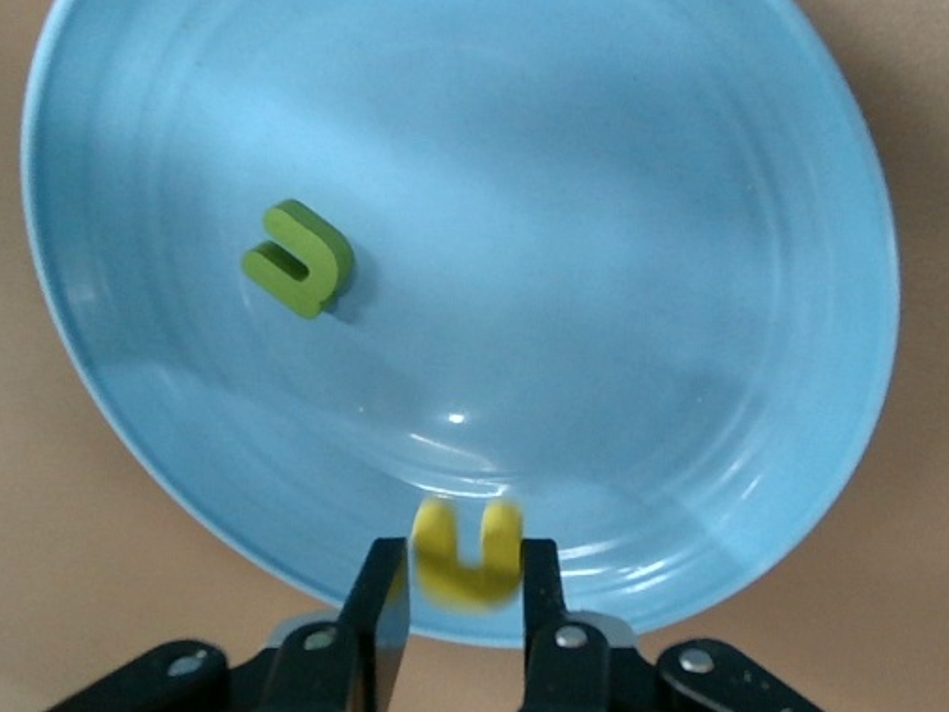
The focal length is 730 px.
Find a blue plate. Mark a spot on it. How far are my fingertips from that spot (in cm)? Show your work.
Where the fingertips would meet: at (461, 580), depth ≈ 16.4 cm
Blue plate: at (690, 149), depth ≈ 14.9 cm
Ahead = object depth - fingertip depth = 14.9 - 16.4 = -1.5 cm
Right of the fingertips ≈ 4.8 cm
Down from the fingertips ≈ -9.4 cm
Total distance = √(ahead² + right² + down²) = √((-1.5)² + 4.8² + (-9.4)²) = 10.7 cm
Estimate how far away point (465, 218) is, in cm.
16.9
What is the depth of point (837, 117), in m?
0.124
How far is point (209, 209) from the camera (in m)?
0.181
